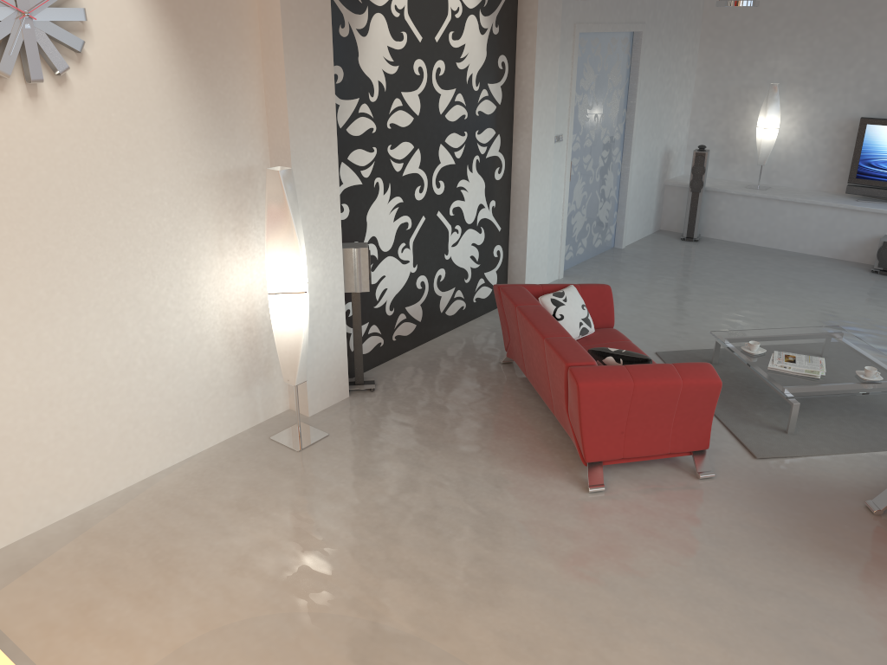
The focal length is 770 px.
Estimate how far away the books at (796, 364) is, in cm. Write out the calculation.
Endpoints: (769, 360), (825, 368)
True size ≈ 40.6 cm
Size in pixels = √((825 − 769)² + (368 − 360)²) = 57 px
Depth = focal length × true size / size in pixels = 770 × 40.6 / 57 = 548.5 cm
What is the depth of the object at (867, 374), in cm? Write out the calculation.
Endpoints: (855, 373), (880, 373)
True size ≈ 17.4 cm
Size in pixels = 880 − 855 = 25 px
Depth = focal length × true size / size in pixels = 770 × 17.4 / 25 = 535.9 cm
